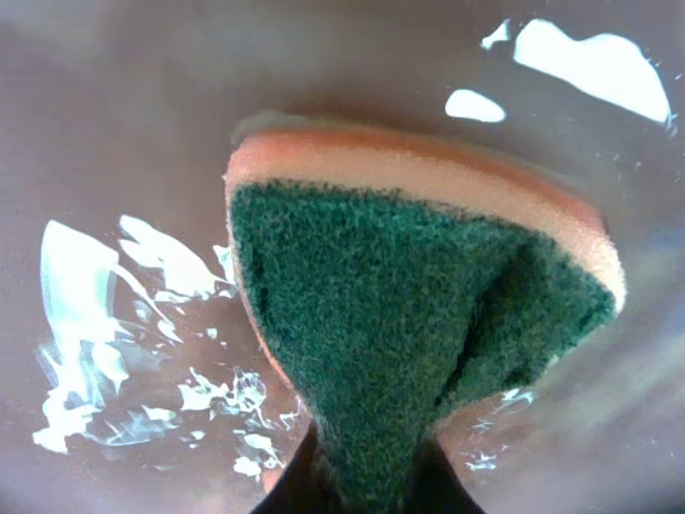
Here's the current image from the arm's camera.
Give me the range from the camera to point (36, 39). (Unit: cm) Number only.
6.7
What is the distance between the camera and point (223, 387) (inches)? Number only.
3.7
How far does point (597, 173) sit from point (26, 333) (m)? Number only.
0.105
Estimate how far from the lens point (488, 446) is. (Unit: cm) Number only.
9.5
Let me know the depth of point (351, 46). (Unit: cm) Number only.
5.9
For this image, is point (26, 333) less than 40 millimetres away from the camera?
No.
